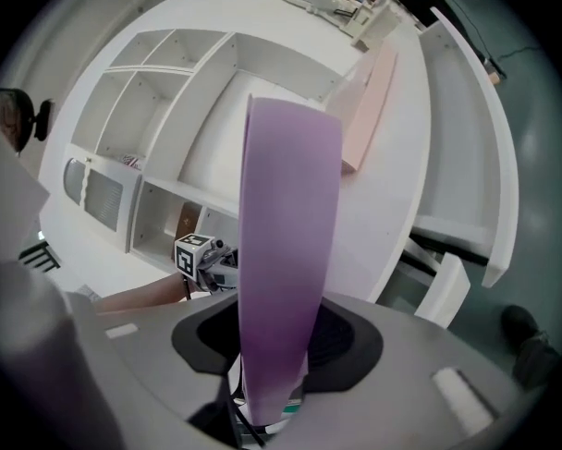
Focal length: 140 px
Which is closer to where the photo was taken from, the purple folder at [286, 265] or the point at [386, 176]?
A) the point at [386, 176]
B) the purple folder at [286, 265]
B) the purple folder at [286, 265]
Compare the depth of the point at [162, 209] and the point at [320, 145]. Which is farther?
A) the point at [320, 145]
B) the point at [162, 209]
B) the point at [162, 209]
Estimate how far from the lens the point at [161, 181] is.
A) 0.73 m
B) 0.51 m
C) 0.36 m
C) 0.36 m
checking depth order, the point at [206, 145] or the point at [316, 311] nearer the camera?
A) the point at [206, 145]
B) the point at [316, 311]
B) the point at [316, 311]
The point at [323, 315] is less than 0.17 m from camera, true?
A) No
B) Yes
B) Yes
